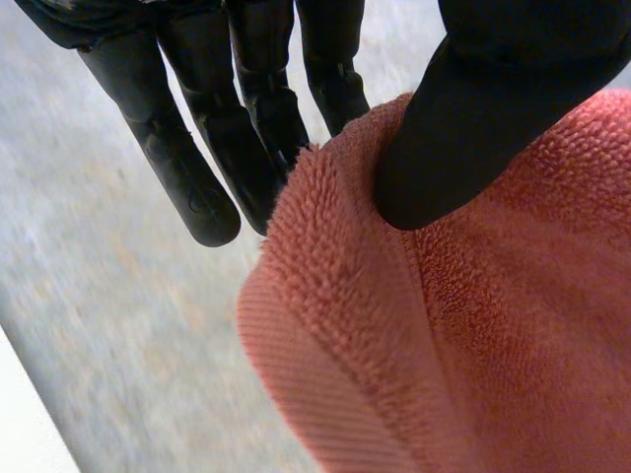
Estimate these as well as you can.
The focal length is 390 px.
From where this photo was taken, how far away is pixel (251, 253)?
about 69.3 centimeters
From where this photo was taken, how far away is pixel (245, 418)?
about 62.9 centimeters
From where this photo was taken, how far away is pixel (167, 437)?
about 61.7 centimeters
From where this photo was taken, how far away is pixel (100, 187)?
about 70.4 centimeters
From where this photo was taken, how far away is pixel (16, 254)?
about 66.9 centimeters
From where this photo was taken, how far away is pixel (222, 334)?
about 65.7 centimeters
